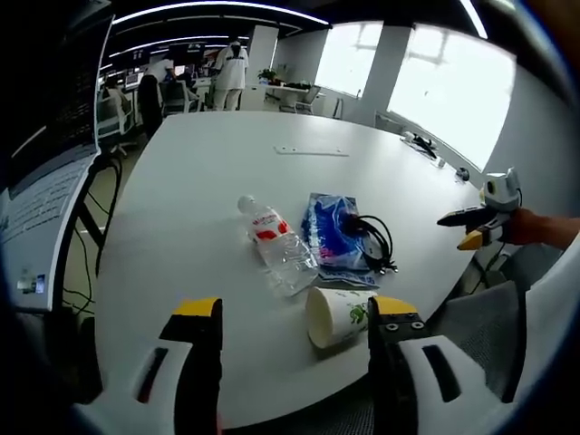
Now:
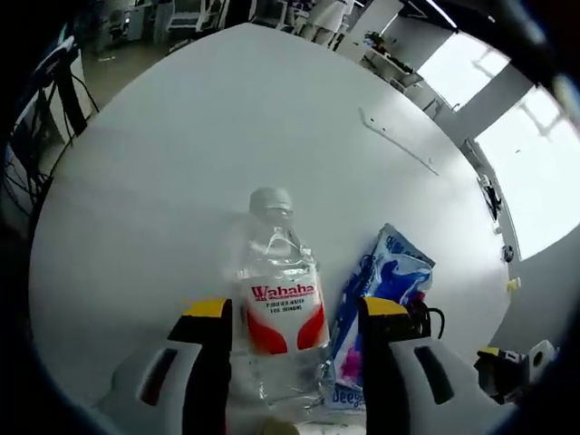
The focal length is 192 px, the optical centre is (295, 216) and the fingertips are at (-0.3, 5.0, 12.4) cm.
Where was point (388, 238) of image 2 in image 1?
[315, 199]
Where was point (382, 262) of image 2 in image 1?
[313, 206]
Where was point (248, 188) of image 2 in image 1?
[231, 206]
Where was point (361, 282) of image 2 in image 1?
[308, 222]
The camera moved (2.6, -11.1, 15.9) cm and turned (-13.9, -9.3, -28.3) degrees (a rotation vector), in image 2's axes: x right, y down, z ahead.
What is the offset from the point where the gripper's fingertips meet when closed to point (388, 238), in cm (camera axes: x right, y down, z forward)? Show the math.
Match in image 1: (315, 199)
Lens distortion: small
With the camera's turn undone = (315, 199) rotated by (13.9, 9.3, 28.3) degrees = (366, 171)
Disparity in y = 171 - 238 = -67 px
Pixels from centre = 171 - 216 = -45 px
Depth = (focal length · move down - pixels from centre · move ahead) / disparity = (192 · (-11.1) - (-45) · 15.9) / (-67) = (-2131.2 - (-715.5)) / (-67) = -1415.7 / (-67) = 21.1 cm
Right of the camera ≈ 11.3 cm
Down from the camera ≈ 2.7 cm
From the fingertips = (right, down, depth) - fingertips = (11.3, 2.7, 21.1) - (-0.3, 5.0, 12.4) = (11.6, -2.3, 8.7) cm
Between the fingers? no
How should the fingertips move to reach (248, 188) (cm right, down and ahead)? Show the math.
Match in image 1: (231, 206)
Lens distortion: small
With the camera's turn undone = (231, 206) rotated by (13.9, 9.3, 28.3) degrees = (284, 138)
Disparity in y = 138 - 188 = -50 px
Pixels from centre = 138 - 216 = -78 px
Depth = (focal length · move down - pixels from centre · move ahead) / disparity = (192 · (-11.1) - (-78) · 15.9) / (-50) = (-2131.2 - (-1240.2)) / (-50) = -891 / (-50) = 17.8 cm
Right of the camera = (x - centre x) · depth / focal length = (248 - 295) · 17.8 / 192 = -4.4 cm
Down from the camera = (y - centre y) · depth / focal length = (188 - 216) · 17.8 / 192 = -2.6 cm
From the fingertips = (right, down, depth) - fingertips = (-4.4, -2.6, 17.8) - (-0.3, 5.0, 12.4) = (-4.1, -7.6, 5.4) cm
Between the fingers? no
